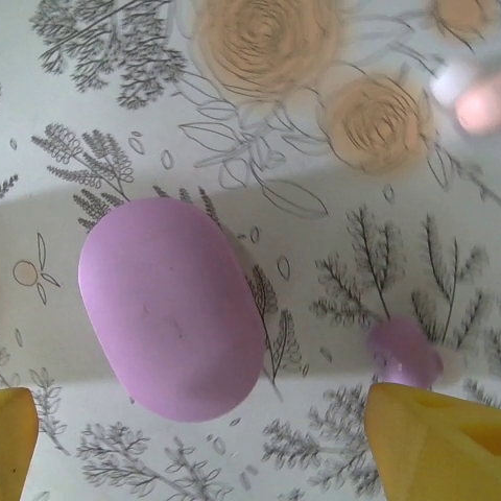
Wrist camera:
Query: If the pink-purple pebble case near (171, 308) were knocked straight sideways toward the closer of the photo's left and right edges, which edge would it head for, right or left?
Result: left
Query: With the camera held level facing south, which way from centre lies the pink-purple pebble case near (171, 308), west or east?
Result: east
